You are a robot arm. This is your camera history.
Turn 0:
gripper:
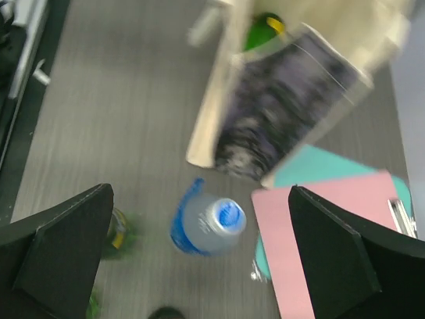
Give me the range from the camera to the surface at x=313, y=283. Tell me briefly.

Close to 11.7 cm.

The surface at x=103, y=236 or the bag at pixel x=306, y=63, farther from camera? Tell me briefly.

I think the bag at pixel x=306, y=63.

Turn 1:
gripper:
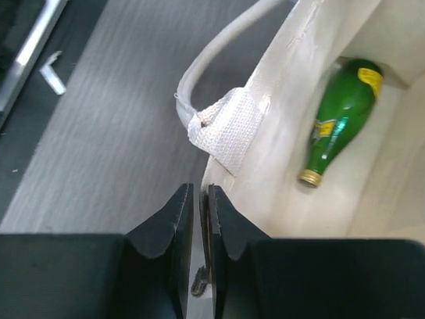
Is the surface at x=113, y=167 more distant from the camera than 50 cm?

no

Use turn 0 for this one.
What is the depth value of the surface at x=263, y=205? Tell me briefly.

Somewhere near 52.0 cm.

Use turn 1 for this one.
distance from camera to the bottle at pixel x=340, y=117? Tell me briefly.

Roughly 40.3 cm.

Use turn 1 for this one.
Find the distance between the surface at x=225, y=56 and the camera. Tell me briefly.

39.0 cm from the camera.

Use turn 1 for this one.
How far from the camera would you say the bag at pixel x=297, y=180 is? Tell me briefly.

41.4 cm.

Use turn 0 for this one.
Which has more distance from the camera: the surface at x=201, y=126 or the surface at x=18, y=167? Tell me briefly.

The surface at x=201, y=126 is deeper.

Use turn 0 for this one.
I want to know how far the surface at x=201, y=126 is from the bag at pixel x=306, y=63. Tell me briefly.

Around 26.7 cm, point to point.

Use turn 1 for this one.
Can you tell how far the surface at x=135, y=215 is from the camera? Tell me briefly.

Looks like 32.5 cm.

